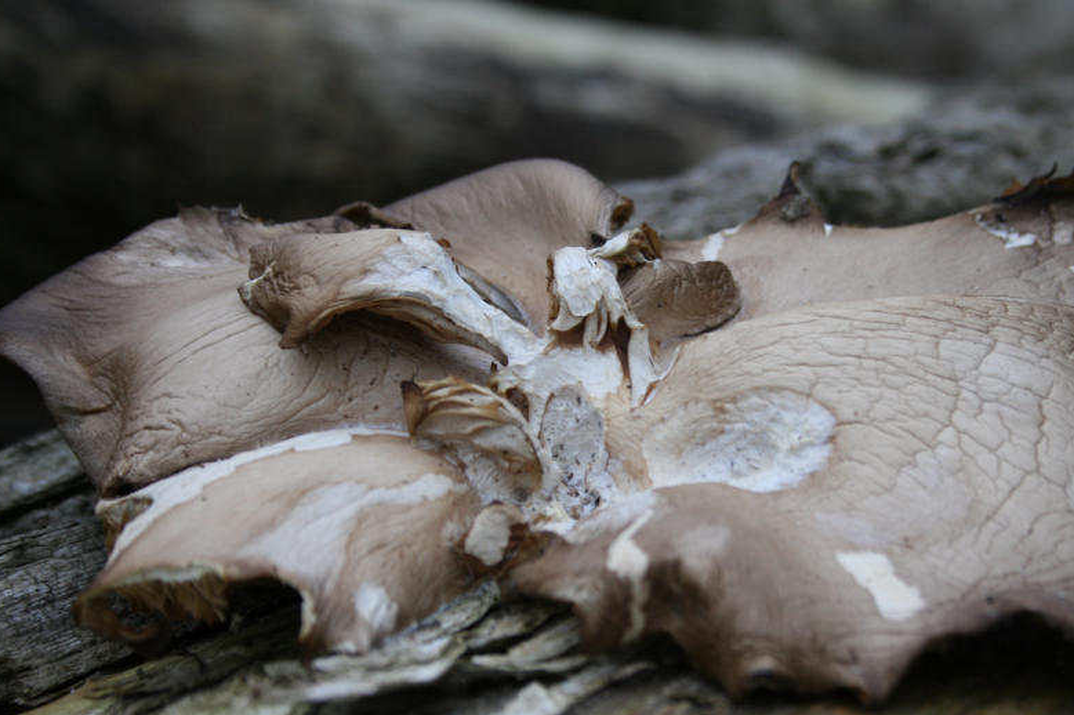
Quick one: depth of the mushroom at column 224, row 365?
[A] 17 centimeters
[B] 10 centimeters
Answer: A
Can you tell how far the torn mushroom tissue at column 670, row 431 is from the camera?
[A] 35 centimeters
[B] 4 centimeters
[C] 16 centimeters
[D] 8 centimeters
Answer: C
Quick one: depth of the small mushroom cap at column 294, row 539?
[A] 10 centimeters
[B] 15 centimeters
Answer: B
